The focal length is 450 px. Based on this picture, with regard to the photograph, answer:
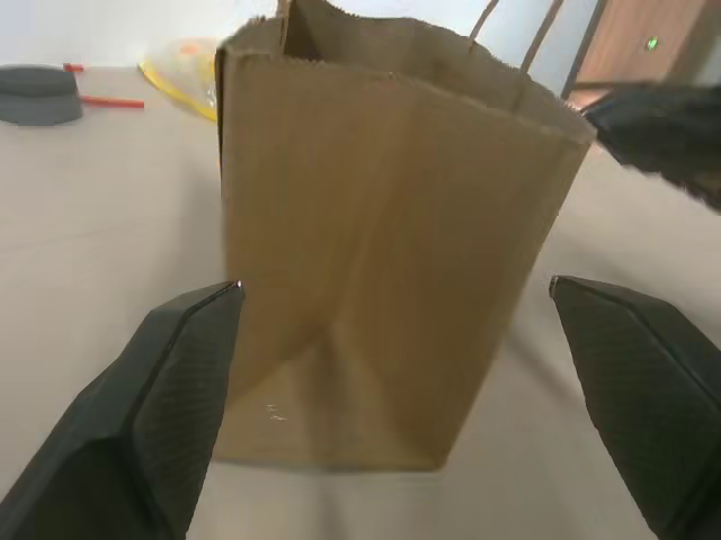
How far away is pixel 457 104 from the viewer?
0.109m

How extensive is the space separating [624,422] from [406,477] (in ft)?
0.360

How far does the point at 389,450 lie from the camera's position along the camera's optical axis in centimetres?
16.4

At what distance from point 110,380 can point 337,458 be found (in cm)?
12.0

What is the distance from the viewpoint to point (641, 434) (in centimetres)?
7.0

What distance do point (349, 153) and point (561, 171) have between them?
0.178ft

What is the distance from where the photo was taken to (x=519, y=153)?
4.32 inches

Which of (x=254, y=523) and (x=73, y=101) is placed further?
(x=73, y=101)

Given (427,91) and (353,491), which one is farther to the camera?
(353,491)

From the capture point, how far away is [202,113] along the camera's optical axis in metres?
0.463

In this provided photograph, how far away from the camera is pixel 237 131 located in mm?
111

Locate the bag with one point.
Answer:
(383, 214)

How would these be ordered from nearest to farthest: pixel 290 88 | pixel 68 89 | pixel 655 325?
1. pixel 655 325
2. pixel 290 88
3. pixel 68 89

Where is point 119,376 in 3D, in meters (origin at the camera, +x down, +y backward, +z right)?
(0.015, -0.061, -0.033)

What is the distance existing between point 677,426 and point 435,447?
11.1 cm

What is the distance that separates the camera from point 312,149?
11.7cm

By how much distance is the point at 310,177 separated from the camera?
0.122m

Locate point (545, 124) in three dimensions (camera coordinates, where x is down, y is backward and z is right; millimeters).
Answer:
(-38, -118, 50)
